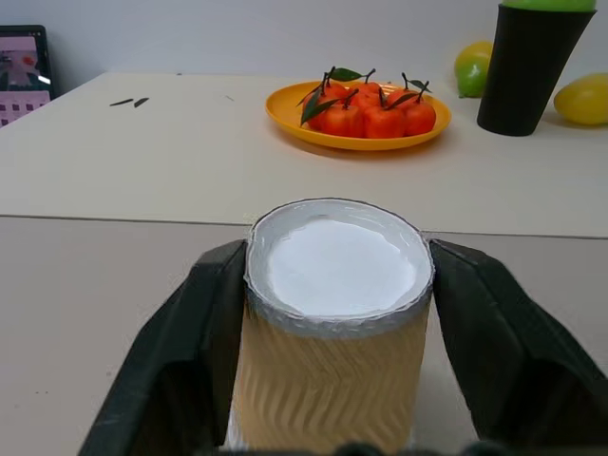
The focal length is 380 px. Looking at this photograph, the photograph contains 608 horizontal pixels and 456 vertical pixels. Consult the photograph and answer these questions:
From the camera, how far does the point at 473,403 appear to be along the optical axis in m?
0.074

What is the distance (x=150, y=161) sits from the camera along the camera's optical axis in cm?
33.4

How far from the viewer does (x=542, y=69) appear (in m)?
0.364

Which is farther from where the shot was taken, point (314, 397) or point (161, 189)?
point (161, 189)

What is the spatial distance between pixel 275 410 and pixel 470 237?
7.57 inches

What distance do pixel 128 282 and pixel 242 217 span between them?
0.287 feet

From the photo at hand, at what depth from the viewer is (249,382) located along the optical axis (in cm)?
10.0

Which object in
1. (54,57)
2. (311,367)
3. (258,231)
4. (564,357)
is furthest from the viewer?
(54,57)

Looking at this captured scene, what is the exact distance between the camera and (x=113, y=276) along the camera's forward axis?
206mm

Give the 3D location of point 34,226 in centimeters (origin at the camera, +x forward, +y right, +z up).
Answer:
(24.6, -17.8, 0.0)

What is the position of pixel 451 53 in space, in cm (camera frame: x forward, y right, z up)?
(55.0, 21.7, 25.5)

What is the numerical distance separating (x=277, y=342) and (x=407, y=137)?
28.8 cm

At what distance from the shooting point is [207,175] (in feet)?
1.026

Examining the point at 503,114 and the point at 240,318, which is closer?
the point at 240,318

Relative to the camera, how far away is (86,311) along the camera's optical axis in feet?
0.599

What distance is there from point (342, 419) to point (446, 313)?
3.8 centimetres

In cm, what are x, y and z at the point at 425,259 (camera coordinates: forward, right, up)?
(10.2, 3.3, -0.9)

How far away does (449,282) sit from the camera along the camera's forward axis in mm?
90

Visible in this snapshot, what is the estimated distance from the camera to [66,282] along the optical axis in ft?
0.657

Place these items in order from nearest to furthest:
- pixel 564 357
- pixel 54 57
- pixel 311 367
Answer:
pixel 564 357, pixel 311 367, pixel 54 57

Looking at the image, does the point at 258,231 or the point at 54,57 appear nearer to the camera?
the point at 258,231

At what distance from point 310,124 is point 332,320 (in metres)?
0.308

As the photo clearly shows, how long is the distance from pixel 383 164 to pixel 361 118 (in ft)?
0.166
